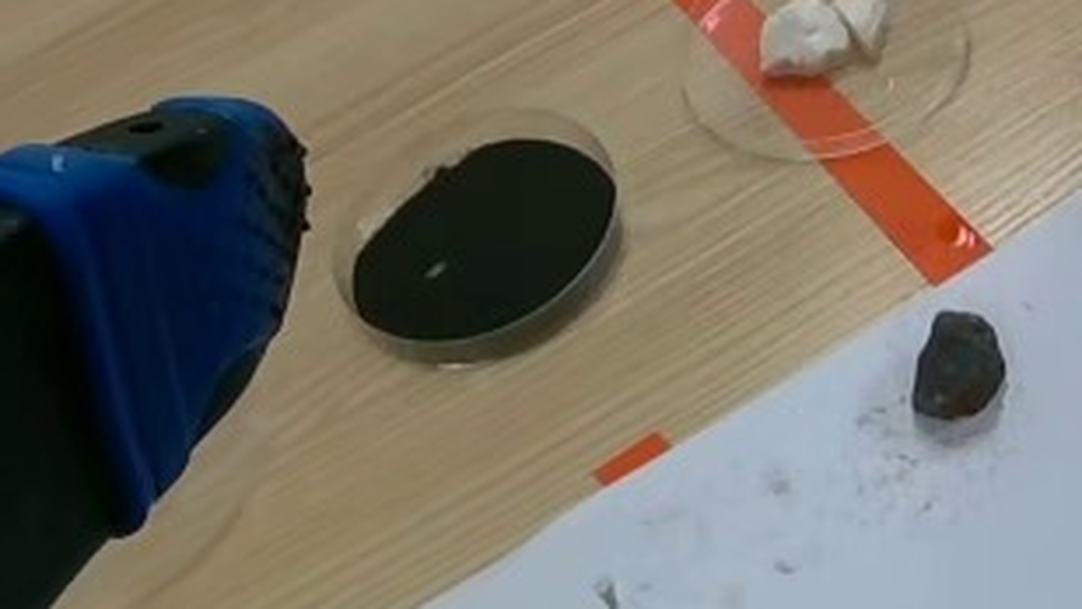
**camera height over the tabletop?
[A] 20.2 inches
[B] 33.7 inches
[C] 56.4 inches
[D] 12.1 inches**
[D] 12.1 inches

